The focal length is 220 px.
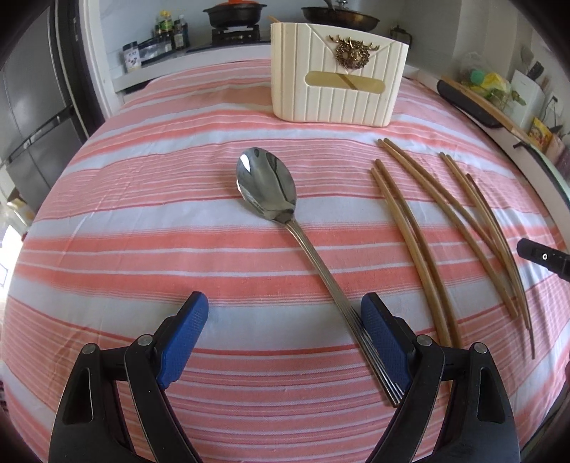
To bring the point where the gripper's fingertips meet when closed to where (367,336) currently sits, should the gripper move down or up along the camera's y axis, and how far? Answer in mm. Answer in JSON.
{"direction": "down", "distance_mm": 20}

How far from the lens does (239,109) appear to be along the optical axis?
253 millimetres

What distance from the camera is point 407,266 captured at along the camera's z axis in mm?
130

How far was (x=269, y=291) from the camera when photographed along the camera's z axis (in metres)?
0.121

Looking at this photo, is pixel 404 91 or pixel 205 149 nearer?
pixel 205 149

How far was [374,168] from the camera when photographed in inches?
7.17

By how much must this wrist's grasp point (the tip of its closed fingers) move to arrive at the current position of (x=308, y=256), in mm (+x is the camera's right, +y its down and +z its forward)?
(16, -22, 4)

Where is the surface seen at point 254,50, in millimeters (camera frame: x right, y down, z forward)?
(-79, -520, 449)

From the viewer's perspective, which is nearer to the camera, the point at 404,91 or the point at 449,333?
the point at 449,333

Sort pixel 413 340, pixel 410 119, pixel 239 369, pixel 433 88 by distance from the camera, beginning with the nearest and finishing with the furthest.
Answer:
pixel 413 340 < pixel 239 369 < pixel 410 119 < pixel 433 88

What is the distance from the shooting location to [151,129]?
0.235 m

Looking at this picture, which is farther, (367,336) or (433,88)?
(433,88)

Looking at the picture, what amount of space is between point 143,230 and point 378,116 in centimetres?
28.3

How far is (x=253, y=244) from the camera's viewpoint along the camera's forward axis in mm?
139

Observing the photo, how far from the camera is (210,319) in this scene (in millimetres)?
110

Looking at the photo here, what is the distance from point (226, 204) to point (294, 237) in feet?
0.187

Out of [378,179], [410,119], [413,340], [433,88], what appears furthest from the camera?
[433,88]

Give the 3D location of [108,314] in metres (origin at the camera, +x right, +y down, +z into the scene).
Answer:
(-0.115, 0.052, 0.104)

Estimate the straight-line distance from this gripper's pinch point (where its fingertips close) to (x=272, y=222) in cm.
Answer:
4.8

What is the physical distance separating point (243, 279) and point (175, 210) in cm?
8.0

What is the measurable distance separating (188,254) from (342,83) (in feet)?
0.762

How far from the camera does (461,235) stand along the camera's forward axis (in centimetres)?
14.7

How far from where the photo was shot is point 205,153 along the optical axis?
0.196 metres

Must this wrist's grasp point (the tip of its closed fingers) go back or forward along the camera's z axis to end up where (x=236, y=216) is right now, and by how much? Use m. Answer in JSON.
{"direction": "forward", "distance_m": 0.022}

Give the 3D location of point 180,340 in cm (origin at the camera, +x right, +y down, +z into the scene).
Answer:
(-4.2, 4.3, 7.6)

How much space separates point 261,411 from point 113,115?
533 millimetres

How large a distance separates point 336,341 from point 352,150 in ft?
0.583
